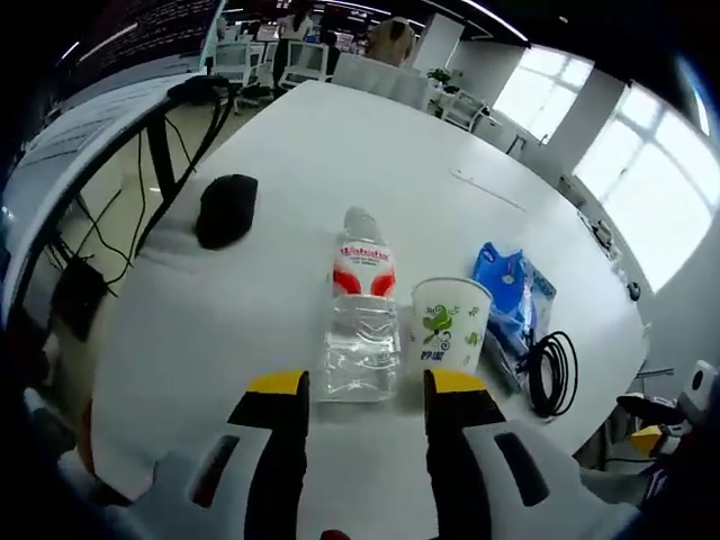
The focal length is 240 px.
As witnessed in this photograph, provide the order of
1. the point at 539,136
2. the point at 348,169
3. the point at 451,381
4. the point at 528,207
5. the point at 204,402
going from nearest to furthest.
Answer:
the point at 451,381 → the point at 204,402 → the point at 348,169 → the point at 528,207 → the point at 539,136

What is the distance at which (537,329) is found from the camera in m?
0.256

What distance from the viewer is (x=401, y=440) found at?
0.149m

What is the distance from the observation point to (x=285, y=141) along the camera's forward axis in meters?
0.347

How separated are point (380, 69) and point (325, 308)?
1084 mm

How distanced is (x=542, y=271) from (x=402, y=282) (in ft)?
1.086

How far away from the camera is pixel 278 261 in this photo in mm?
211

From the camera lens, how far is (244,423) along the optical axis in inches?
2.42

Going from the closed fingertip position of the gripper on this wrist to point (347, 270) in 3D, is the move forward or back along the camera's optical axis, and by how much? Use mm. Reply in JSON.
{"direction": "forward", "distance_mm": 40}

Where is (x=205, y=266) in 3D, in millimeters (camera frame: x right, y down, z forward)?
(-148, -2, 182)

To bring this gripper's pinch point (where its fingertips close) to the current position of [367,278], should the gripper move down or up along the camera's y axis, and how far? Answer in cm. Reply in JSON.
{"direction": "up", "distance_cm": 4.3}

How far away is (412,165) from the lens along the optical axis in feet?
1.396

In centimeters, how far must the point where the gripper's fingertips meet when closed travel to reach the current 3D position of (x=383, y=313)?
3.9

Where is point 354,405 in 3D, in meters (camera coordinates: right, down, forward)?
(-0.009, 0.103, 0.158)

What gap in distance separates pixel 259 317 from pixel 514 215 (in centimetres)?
55.0

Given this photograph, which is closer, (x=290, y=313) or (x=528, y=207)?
(x=290, y=313)

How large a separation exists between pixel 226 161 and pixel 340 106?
1.405 feet

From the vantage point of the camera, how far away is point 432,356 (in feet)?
0.491

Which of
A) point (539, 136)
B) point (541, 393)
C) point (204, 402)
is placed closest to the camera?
point (204, 402)

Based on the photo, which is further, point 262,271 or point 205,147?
point 262,271

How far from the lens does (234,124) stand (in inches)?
68.83

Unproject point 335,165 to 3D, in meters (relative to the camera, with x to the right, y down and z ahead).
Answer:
(-0.048, -0.157, 0.340)

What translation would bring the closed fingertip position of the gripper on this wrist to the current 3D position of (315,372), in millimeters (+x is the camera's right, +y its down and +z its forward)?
(-36, 29, 40)

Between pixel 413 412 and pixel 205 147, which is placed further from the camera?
pixel 413 412

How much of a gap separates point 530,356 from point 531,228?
1.265ft

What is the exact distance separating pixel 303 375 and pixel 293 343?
77mm

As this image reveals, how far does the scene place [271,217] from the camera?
0.785 feet
